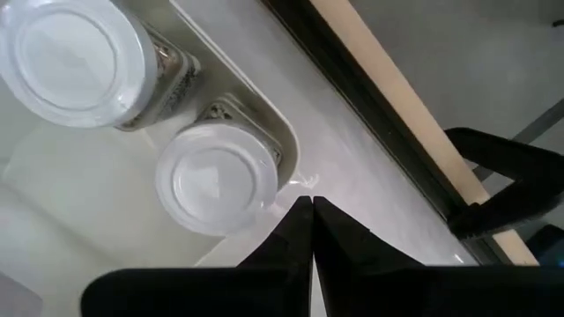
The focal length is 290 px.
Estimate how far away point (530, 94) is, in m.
1.134
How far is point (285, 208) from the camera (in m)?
0.235
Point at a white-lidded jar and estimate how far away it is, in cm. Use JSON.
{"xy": [220, 158], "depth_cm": 10.6}
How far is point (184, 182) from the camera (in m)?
0.108
